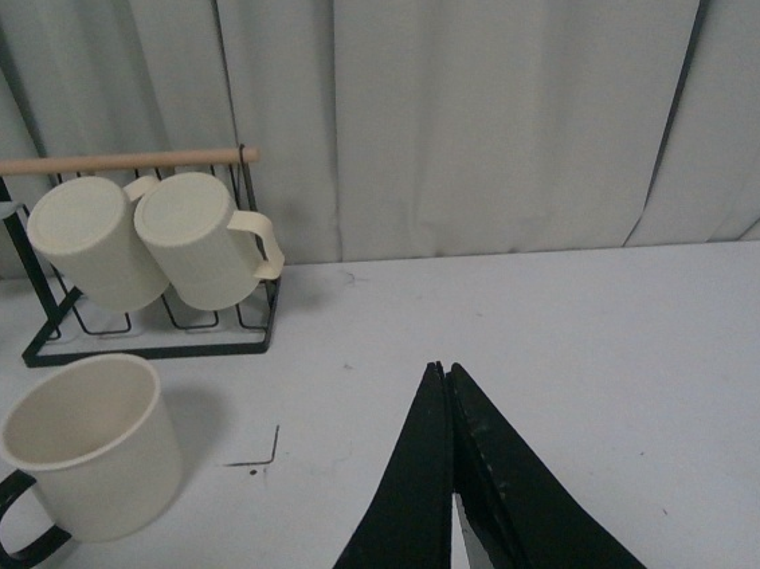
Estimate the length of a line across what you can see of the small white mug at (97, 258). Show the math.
Real span: about 11.2 cm
Edge pixels: (89, 176), (103, 306)
Span in pixels = sqrt((103 - 89)^2 + (306 - 176)^2) = 131 px
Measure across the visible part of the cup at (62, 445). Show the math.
Real span: about 10.7 cm
Edge pixels: (41, 383), (94, 541)
Span in pixels = sqrt((94 - 41)^2 + (541 - 383)^2) = 167 px
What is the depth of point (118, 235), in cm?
40.4
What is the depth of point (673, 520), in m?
0.354
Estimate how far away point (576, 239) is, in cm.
62.5
